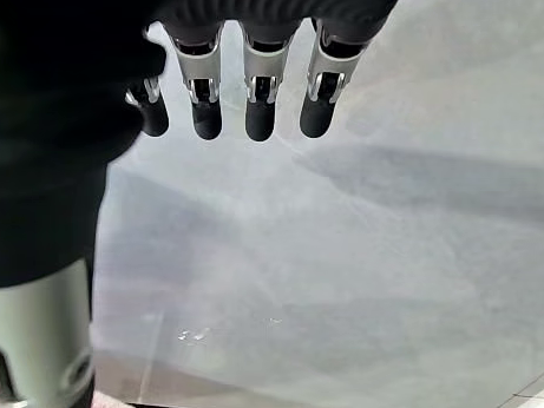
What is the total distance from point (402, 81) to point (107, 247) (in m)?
0.215

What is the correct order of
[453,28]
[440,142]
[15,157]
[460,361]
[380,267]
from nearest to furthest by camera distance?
[15,157] < [453,28] < [440,142] < [380,267] < [460,361]

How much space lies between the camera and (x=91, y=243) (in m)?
0.064

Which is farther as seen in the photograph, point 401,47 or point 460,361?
point 460,361

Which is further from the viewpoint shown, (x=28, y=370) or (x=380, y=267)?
(x=380, y=267)

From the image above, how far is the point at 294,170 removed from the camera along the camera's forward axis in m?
0.234

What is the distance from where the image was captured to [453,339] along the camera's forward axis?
33.4cm

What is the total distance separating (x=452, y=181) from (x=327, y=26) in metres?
0.166

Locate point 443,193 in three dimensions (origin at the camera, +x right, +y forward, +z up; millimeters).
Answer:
(107, 249, 6)

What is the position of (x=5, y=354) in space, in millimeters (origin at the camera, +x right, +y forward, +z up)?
(-45, 59, -26)

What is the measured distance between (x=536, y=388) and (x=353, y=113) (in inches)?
13.97

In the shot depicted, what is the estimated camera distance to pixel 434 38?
196 mm

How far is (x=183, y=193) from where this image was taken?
23.7cm

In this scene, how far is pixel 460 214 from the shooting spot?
25.9 cm

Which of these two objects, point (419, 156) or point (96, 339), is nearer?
point (419, 156)

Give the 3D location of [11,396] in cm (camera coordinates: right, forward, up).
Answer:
(-4.9, 6.5, -3.6)

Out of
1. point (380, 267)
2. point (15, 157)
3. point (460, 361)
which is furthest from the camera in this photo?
point (460, 361)

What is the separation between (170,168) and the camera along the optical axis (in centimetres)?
22.7

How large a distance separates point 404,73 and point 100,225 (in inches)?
8.20

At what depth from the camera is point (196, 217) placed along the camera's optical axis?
248 millimetres

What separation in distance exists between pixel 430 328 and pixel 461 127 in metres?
0.179

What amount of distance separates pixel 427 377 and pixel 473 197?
0.675 ft

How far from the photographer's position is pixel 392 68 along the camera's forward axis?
203 mm
